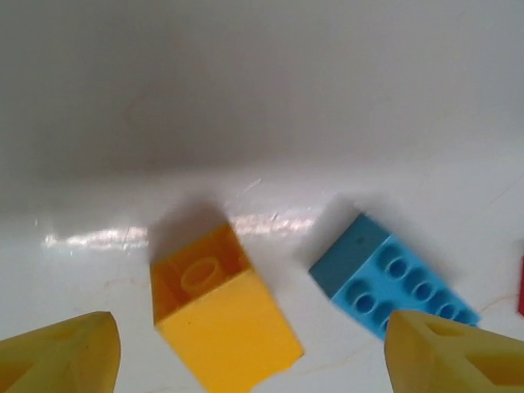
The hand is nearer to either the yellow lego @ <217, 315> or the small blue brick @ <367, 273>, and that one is the yellow lego.
